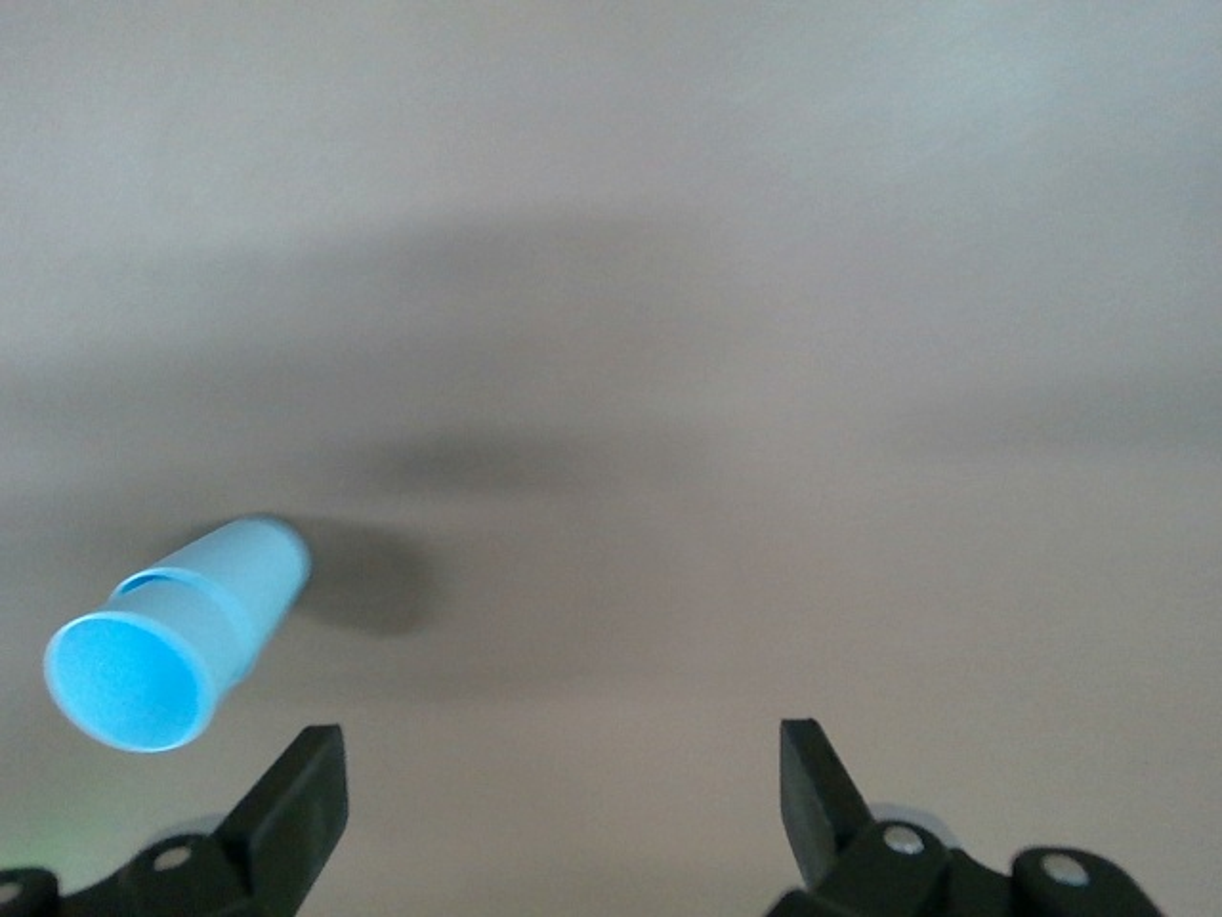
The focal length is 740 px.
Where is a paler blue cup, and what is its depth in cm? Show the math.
Pixel: (142, 669)
Endpoints: (74, 723), (306, 548)
Size in the image = sqrt((306 - 74)^2 + (723 - 548)^2) = 291 px
Physical size ≈ 14.2 cm
Distance from the camera = focal length * physical size / size in the image = 740 * 14.2 / 291 = 36.1 cm
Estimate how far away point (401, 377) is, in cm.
39.7
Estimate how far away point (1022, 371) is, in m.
0.361
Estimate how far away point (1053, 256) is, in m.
0.340
